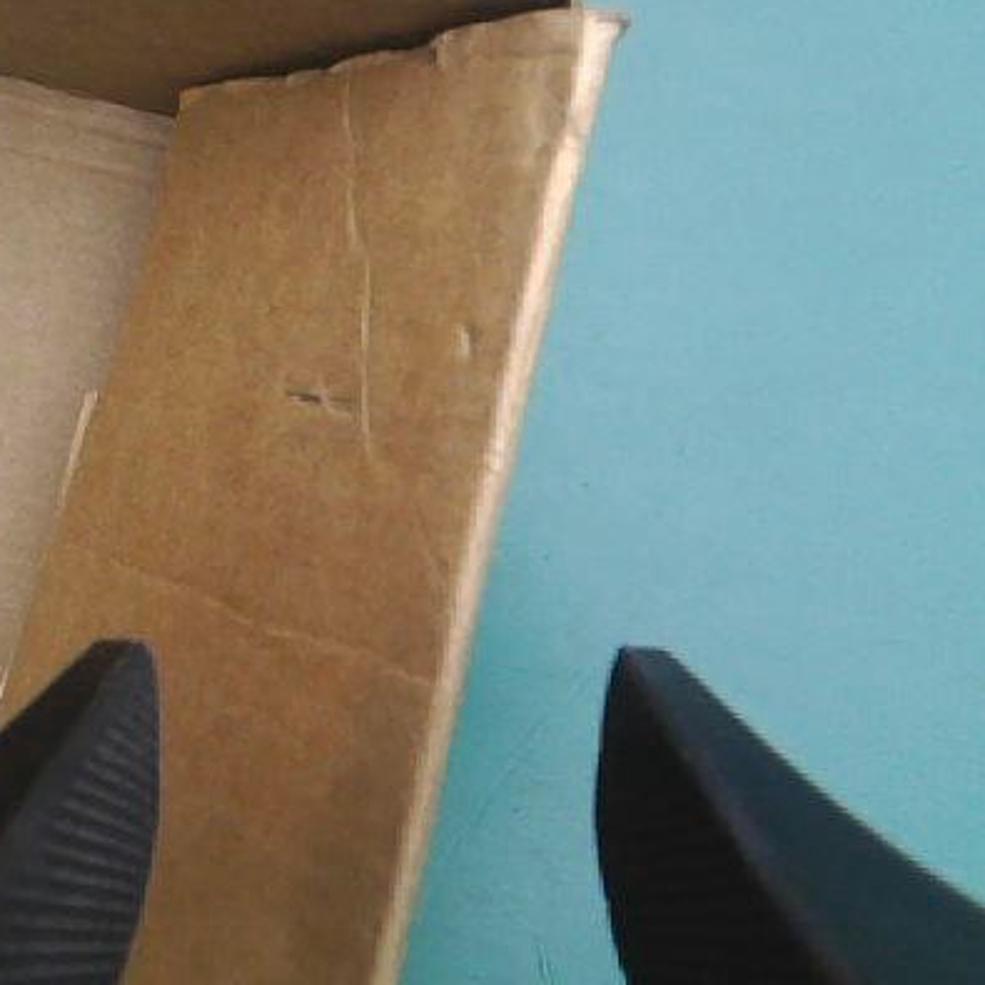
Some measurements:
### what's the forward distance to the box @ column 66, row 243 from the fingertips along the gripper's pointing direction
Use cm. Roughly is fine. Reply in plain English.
Counting only the direction the gripper points, the box is ahead of the jaw tips by 15 cm.

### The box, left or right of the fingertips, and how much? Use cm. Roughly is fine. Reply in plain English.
I need to move sideways to line up with the box, and the move is 6 cm to the left.

